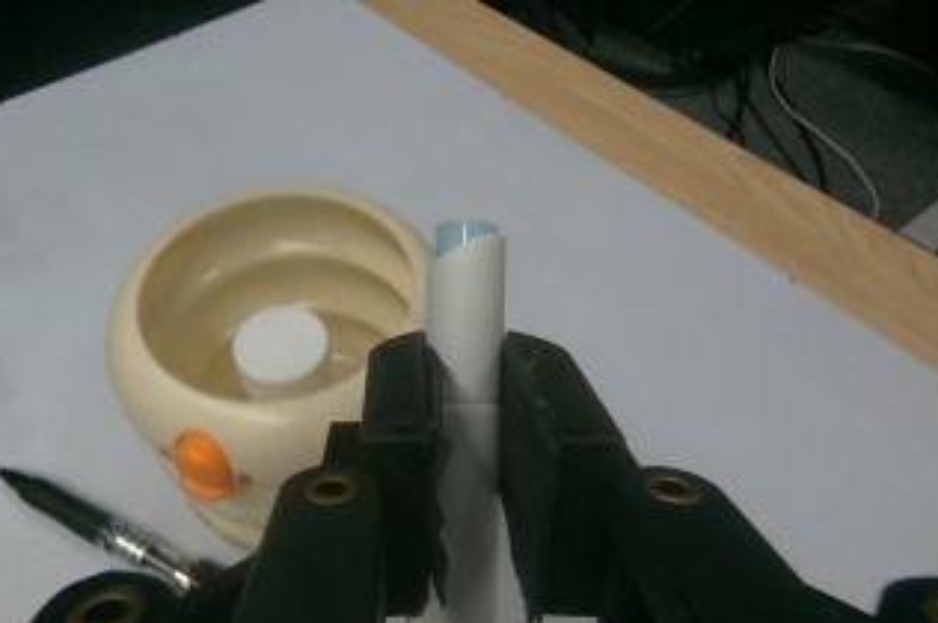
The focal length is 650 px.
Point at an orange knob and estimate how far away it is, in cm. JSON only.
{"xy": [209, 482], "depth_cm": 16.4}
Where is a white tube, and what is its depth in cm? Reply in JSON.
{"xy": [467, 271], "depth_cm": 9.2}
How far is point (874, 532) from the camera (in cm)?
23.9
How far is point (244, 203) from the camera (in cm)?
20.5
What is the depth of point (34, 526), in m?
0.24
